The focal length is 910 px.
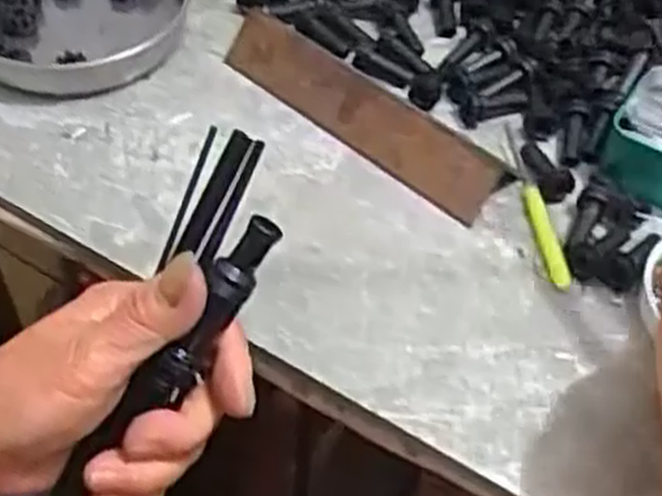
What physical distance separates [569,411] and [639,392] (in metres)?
0.033

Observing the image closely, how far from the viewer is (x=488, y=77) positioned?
543 mm

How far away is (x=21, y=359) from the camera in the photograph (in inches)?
13.38

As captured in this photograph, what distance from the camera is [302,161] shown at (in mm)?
501

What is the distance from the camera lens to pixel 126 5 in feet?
1.966

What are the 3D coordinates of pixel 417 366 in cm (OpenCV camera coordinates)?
(3.9, 5.4, 41.9)

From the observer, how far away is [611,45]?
550 millimetres

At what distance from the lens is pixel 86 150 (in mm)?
501

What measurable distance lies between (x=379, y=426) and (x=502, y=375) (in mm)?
61

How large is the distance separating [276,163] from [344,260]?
76 mm

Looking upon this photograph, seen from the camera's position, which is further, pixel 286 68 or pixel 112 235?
pixel 286 68

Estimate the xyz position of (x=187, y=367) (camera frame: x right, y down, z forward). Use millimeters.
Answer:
(-54, 45, 346)

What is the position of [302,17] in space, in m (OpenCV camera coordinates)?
(-0.018, -0.147, 0.578)

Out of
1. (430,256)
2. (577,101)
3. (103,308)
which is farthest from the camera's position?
(577,101)

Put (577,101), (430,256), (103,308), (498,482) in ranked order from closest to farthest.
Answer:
(103,308)
(498,482)
(430,256)
(577,101)

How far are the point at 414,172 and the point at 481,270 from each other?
69mm

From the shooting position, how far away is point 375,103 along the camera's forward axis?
49.5 cm

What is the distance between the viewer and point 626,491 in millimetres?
385

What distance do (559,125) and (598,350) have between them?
0.461 feet

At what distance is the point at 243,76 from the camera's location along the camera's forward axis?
543 mm

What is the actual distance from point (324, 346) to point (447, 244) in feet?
0.285

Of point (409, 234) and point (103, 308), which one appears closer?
point (103, 308)

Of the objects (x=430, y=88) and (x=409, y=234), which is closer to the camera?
(x=409, y=234)
